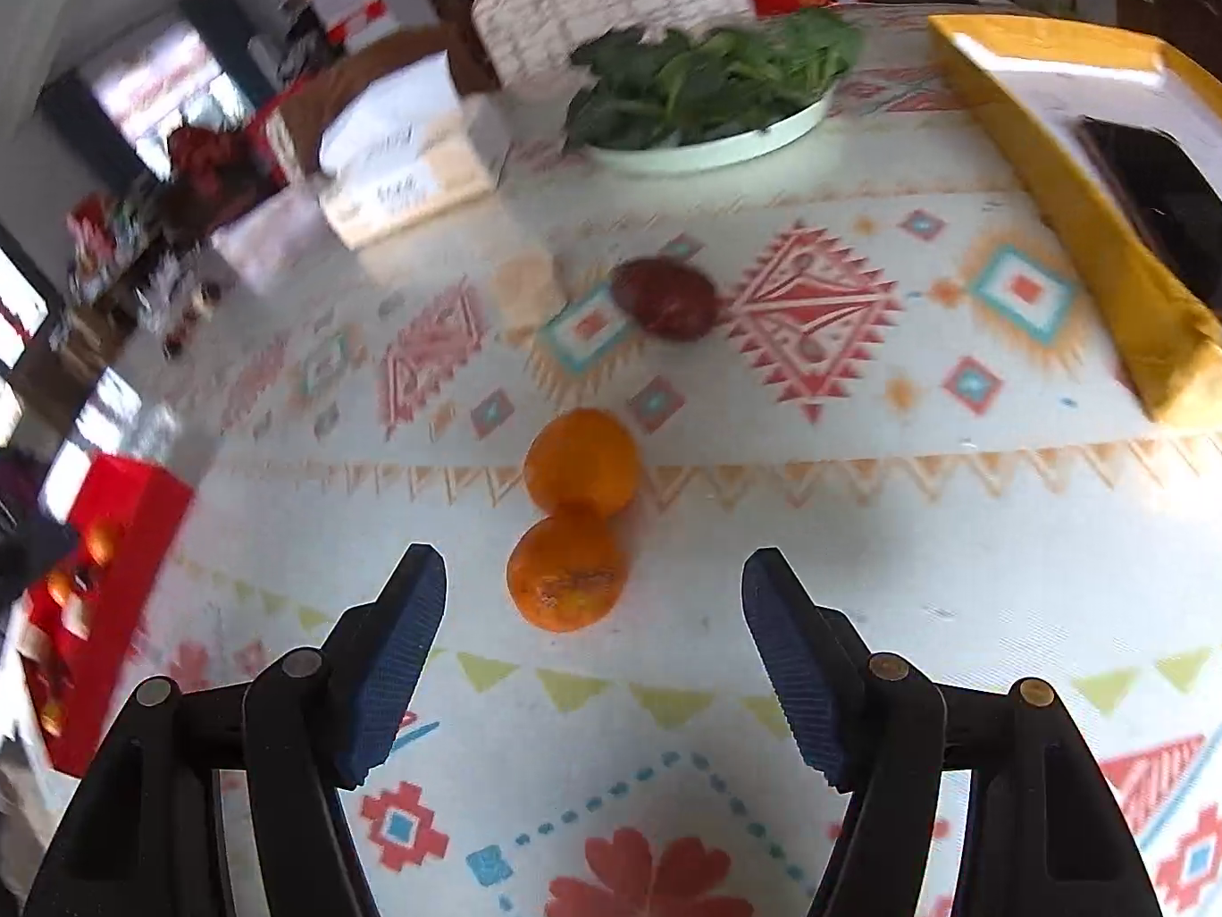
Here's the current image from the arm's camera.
| the dark fruit at 665,298 z distance from camera | 19.4 cm |
| the dark fruit at 665,298 width estimate | 3.2 cm |
